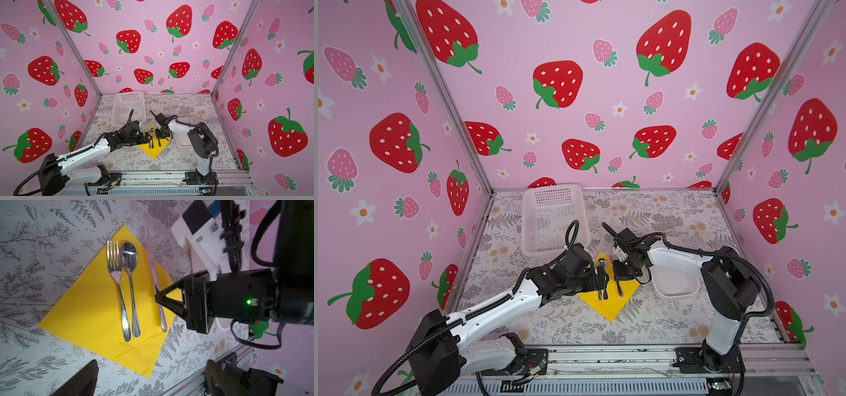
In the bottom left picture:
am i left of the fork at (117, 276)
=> No.
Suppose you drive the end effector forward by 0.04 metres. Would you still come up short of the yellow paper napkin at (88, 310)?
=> Yes.
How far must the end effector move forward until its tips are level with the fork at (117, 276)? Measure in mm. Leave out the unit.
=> 132
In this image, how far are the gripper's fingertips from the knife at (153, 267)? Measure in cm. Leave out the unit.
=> 18.4
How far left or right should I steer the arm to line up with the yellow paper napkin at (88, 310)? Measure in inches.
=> 3.9 to the left
